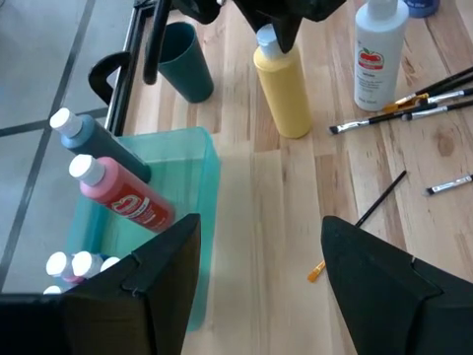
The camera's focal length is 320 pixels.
<question>The yellow-orange bottle near (279, 69) width? Give it in inches. Roughly is fine. Digits only.</question>
<answer>2</answer>
<question>The dark round cup near (183, 68) from the grey paint bottle near (87, 138), distance? Give it in inches. Roughly is fine. Digits only.</question>
<answer>7</answer>
<question>Compare the depth of the red bottle near (110, 185) and the dark round cup; which is closer to the camera?</question>
<answer>red bottle</answer>
<question>Is the grey paint bottle near (87, 138) or the yellow-orange bottle near (279, 69) the nearer one?</question>
<answer>yellow-orange bottle</answer>
